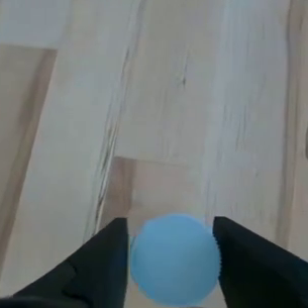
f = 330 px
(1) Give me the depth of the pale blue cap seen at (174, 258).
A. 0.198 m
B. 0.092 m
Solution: B. 0.092 m
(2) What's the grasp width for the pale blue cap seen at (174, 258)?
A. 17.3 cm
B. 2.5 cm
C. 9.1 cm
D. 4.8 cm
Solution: B. 2.5 cm
